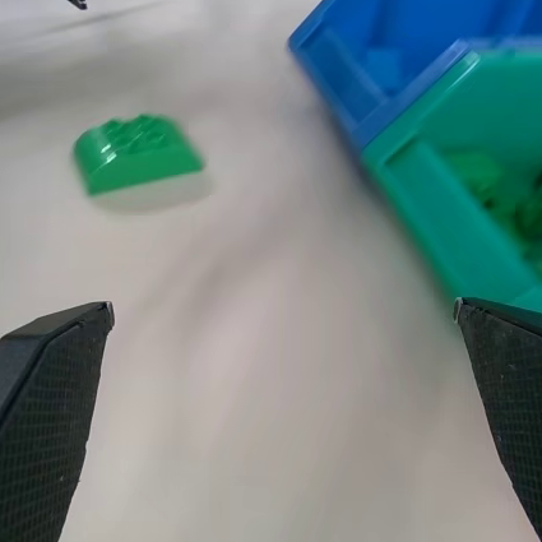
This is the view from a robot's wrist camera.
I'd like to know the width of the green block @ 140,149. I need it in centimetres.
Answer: about 3.2 centimetres
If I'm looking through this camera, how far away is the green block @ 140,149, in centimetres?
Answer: about 24.7 centimetres
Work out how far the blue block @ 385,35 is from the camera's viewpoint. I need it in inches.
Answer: about 12.3 inches
